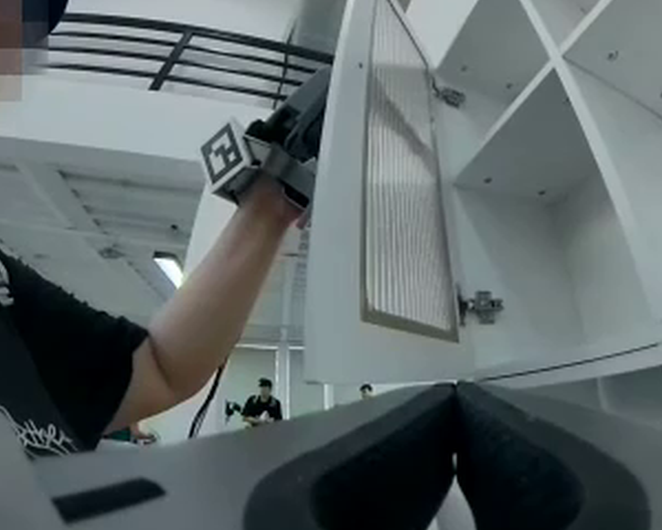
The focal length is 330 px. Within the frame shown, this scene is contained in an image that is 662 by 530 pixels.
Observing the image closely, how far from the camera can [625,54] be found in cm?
22.4

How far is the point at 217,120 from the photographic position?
1872 millimetres

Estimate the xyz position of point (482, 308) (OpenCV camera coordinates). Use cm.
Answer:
(20.4, 6.5, 43.0)

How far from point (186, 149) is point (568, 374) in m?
1.961

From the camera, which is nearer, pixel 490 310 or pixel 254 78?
pixel 490 310

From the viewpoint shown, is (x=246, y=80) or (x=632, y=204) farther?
(x=246, y=80)

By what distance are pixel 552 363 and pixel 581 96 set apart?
273 mm

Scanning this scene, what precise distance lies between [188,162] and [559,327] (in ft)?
6.086

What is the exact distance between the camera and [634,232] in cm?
18.1

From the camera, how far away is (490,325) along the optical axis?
432mm

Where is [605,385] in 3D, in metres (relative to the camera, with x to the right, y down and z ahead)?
(0.412, 0.211, 0.397)

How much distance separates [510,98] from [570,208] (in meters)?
0.338

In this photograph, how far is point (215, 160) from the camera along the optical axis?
0.383 meters

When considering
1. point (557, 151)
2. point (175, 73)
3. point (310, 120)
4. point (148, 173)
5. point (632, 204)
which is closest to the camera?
point (632, 204)

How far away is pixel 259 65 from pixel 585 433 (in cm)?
287.8

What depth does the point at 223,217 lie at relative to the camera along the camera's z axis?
1.682 metres

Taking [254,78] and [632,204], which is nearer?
[632,204]

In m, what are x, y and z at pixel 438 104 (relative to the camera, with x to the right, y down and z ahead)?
(0.193, -0.313, 0.580)

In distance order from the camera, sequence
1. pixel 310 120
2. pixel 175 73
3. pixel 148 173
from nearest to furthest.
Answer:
pixel 310 120 < pixel 148 173 < pixel 175 73

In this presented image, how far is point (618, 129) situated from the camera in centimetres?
23.0

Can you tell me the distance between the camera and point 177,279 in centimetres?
332.9

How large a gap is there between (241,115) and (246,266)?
5.900 feet

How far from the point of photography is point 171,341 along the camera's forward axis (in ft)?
1.333
